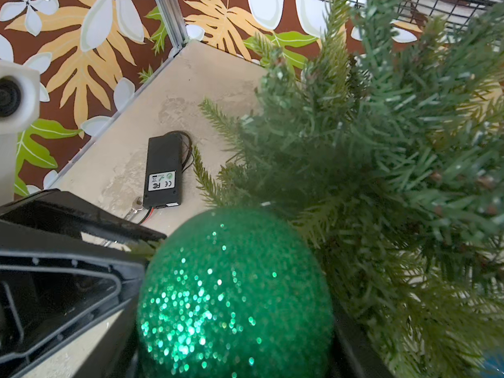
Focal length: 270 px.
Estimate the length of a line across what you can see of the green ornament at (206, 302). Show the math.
Real size: about 4.9 cm
Edge pixels: (139, 302), (330, 302)
Apparent size = 330 - 139 = 191 px
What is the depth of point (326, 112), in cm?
13.6
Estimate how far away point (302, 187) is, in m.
0.156
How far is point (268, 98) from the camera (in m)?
0.117
